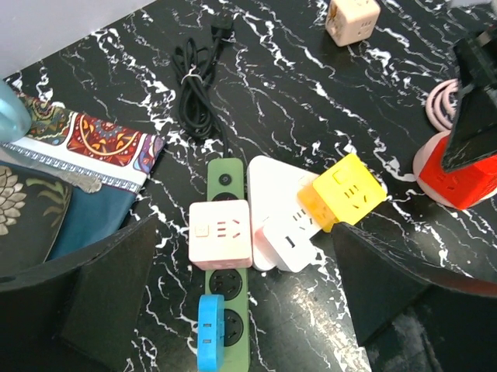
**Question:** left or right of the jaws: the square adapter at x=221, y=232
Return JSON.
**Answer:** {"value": "left"}

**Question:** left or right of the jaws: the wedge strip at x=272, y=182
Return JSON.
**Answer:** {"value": "right"}

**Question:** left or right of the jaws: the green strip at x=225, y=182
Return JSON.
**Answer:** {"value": "left"}

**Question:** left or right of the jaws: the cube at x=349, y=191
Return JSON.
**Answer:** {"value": "right"}

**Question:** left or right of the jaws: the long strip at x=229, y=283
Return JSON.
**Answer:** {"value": "left"}

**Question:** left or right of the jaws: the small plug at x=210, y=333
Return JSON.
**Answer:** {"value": "left"}

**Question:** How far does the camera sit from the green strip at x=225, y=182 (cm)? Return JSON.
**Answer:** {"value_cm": 37.8}

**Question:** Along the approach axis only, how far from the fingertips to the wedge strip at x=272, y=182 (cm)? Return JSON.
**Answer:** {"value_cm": 15.7}

